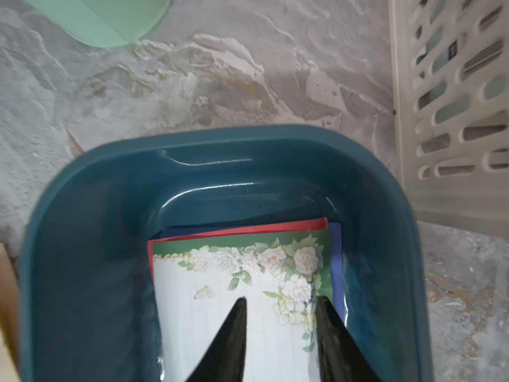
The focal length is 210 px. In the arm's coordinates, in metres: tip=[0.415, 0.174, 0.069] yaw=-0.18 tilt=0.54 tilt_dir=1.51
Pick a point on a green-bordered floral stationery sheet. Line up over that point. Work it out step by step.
Green-bordered floral stationery sheet: pixel (274, 268)
Spot straight below the gripper: (289, 281)
Gap right in the picture ≈ -0.009 m
Gap up in the picture ≈ 0.007 m
Picture right, in the arm's axes = (cos(yaw), sin(yaw)) = (cos(-0.18), sin(-0.18)) = (0.984, -0.179)
Picture up, in the arm's axes = (-sin(yaw), cos(yaw)) = (0.179, 0.984)
Move = gap right · picture right + gap up · picture up = -0.009 · (0.984, -0.179) + 0.007 · (0.179, 0.984) = (-0.008, 0.008) m
New position = tip + move = (0.415, 0.174) + (-0.008, 0.008) = (0.407, 0.182) m
Distance to move = √((-0.008)² + 0.008²) = 0.011 m
Lined up before moving (within 0.02 m)? 0.011 < 0.02, so yes
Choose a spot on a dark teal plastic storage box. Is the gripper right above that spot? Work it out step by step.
Dark teal plastic storage box: pixel (144, 183)
Spot straight below the gripper: (289, 281)
Gap right in the picture ≈ -0.084 m
Gap up in the picture ≈ 0.055 m
Picture right, in the arm's axes = (cos(yaw), sin(yaw)) = (cos(-0.18), sin(-0.18)) = (0.984, -0.179)
Picture up, in the arm's axes = (-sin(yaw), cos(yaw)) = (0.179, 0.984)
Move = gap right · picture right + gap up · picture up = -0.084 · (0.984, -0.179) + 0.055 · (0.179, 0.984) = (-0.073, 0.069) m
New position = tip + move = (0.415, 0.174) + (-0.073, 0.069) = (0.342, 0.243) m
Distance to move = √((-0.073)² + 0.069²) = 0.100 m
Lined up (within 0.02 m)? 0.100 ≥ 0.02, so no
